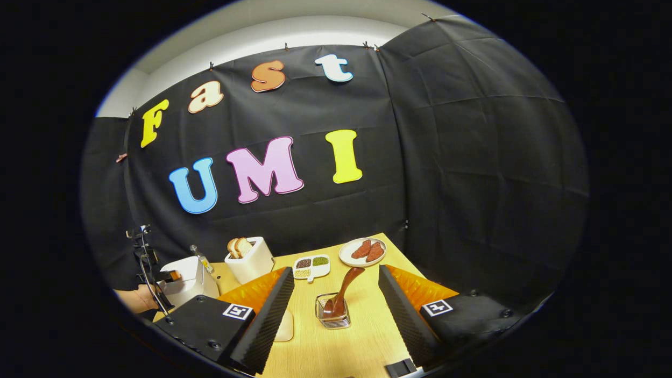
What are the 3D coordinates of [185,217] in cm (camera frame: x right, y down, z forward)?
(-85.3, 17.9, 69.1)

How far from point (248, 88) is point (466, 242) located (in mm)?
1469

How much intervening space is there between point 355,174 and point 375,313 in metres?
0.729

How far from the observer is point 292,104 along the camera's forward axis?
2.612 feet

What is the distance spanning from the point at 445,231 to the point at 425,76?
3.084ft

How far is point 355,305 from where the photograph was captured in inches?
15.27

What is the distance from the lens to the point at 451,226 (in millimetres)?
717

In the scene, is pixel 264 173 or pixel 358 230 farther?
pixel 358 230

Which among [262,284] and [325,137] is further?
[325,137]

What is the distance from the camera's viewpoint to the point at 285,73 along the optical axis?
770mm

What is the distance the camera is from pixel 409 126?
2.801 feet

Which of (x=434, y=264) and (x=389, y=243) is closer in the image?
(x=389, y=243)

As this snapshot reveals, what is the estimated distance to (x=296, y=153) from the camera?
829mm

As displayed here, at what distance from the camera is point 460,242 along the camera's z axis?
0.662 m

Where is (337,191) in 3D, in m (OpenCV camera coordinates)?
(0.006, 0.016, 0.888)

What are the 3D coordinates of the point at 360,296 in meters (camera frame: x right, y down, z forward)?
(0.075, 0.366, 0.426)

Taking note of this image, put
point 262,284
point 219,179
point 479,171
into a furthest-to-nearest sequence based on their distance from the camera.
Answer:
point 219,179, point 479,171, point 262,284

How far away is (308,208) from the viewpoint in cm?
87.0

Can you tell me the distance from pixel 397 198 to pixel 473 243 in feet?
1.746

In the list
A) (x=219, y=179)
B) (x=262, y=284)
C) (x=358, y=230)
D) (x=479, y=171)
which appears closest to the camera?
(x=262, y=284)

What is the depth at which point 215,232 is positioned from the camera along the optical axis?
77.8 cm

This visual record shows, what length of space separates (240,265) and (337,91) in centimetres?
107.0

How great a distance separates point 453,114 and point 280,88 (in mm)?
901
